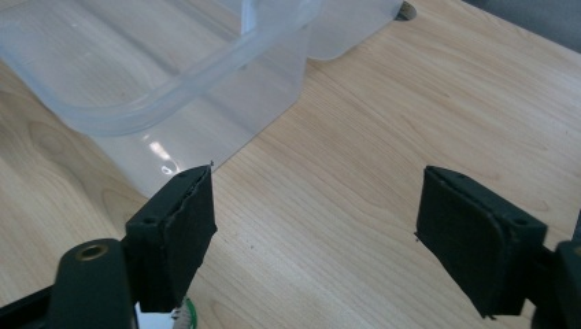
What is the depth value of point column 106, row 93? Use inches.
10.5 inches
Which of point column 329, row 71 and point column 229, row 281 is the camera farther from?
point column 329, row 71
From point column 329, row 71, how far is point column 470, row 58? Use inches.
6.8 inches
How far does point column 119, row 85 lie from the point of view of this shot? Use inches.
10.7 inches
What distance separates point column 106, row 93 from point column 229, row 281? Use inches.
7.9 inches
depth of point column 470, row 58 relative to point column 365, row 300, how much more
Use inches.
5.7 inches
